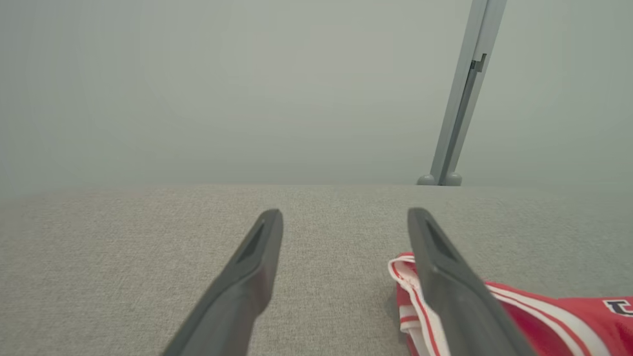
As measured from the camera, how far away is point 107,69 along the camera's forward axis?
1.885 feet

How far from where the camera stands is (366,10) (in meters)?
0.554

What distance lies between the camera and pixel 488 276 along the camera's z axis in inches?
9.21

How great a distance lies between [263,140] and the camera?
2.126 feet

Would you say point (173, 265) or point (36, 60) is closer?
point (173, 265)

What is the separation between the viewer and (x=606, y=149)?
0.689 metres

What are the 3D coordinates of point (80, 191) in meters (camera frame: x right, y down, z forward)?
(-0.260, 0.016, 0.369)

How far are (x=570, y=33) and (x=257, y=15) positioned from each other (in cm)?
60.9

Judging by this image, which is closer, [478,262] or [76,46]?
[478,262]

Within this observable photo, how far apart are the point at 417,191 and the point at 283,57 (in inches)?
14.14

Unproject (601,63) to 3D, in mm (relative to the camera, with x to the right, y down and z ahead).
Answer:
(609, -249, 600)

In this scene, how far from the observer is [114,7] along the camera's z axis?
53.4cm

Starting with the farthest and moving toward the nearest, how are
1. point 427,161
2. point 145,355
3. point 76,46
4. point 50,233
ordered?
point 427,161
point 76,46
point 50,233
point 145,355

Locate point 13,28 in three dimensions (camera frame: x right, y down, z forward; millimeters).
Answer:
(-484, -240, 538)

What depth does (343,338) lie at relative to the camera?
19.1 centimetres

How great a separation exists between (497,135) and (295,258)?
0.619 m

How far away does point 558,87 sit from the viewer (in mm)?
624

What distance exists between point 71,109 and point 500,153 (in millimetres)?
875

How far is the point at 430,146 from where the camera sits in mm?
673

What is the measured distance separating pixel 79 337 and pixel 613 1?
92.7 cm

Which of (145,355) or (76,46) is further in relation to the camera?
(76,46)

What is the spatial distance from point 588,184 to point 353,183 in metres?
0.632

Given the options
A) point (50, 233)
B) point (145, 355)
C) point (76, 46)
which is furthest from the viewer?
point (76, 46)
